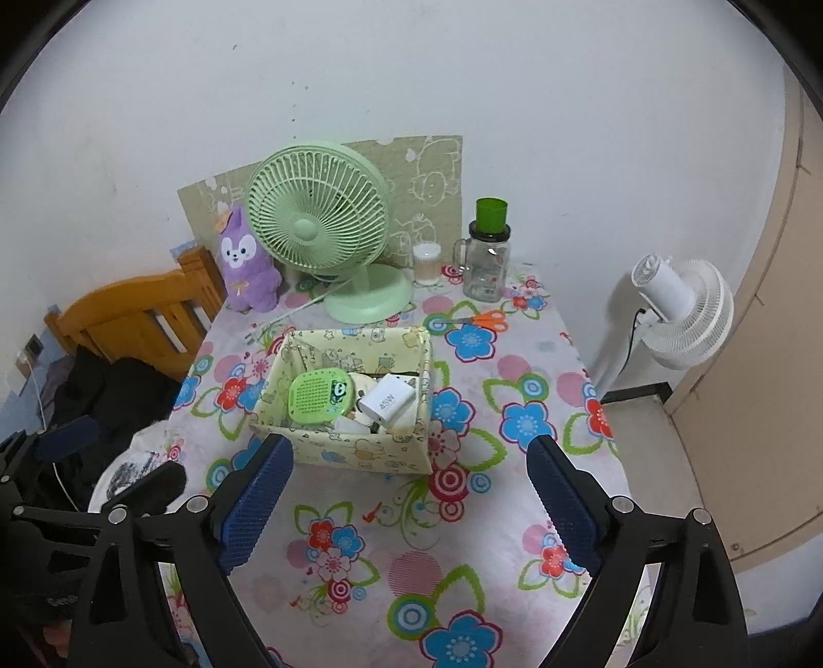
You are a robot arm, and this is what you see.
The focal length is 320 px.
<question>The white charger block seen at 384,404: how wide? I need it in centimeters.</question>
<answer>Roughly 6.3 centimeters.</answer>
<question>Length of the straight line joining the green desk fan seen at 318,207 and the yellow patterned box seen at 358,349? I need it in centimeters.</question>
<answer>19.6 centimeters</answer>
